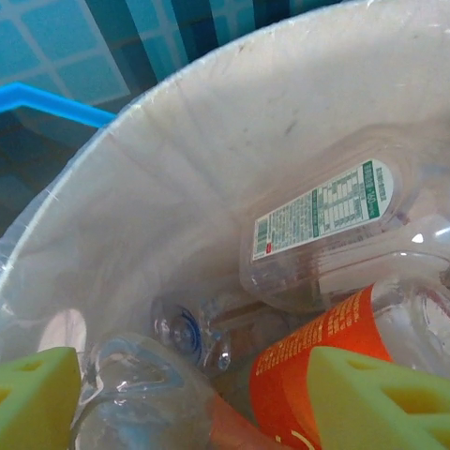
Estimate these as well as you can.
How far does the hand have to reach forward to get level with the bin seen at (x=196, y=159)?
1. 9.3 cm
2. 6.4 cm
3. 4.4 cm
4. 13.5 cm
1
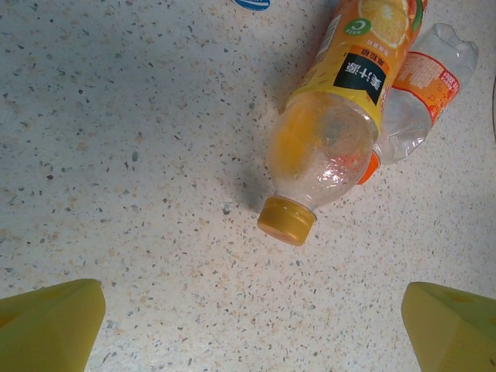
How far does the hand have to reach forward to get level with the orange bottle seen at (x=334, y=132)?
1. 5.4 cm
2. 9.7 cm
2
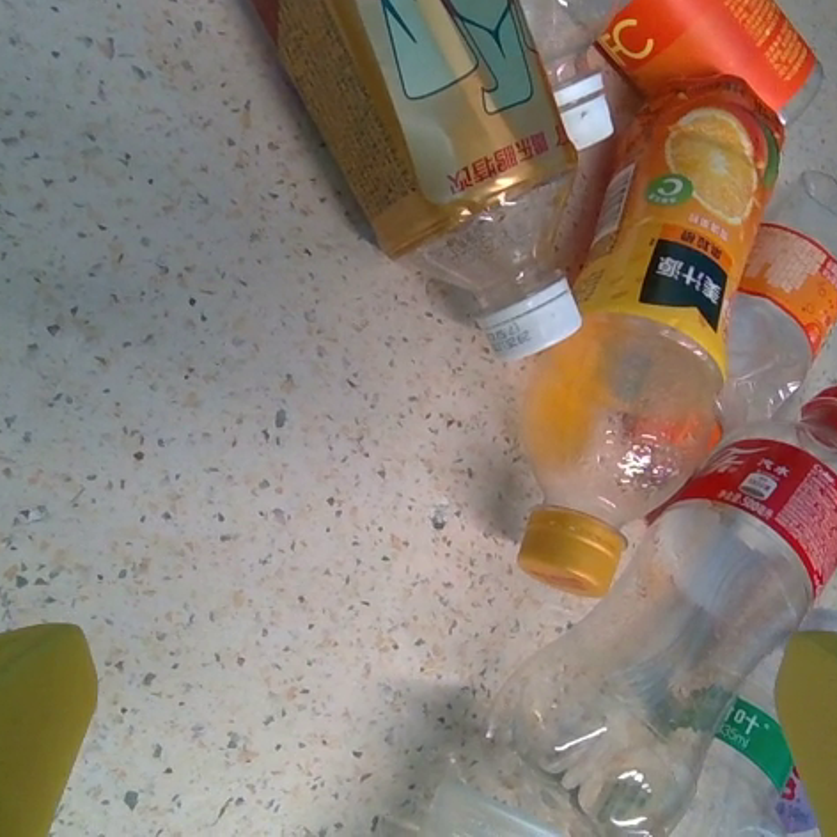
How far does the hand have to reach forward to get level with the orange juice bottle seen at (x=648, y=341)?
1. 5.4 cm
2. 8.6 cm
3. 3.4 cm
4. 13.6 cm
4
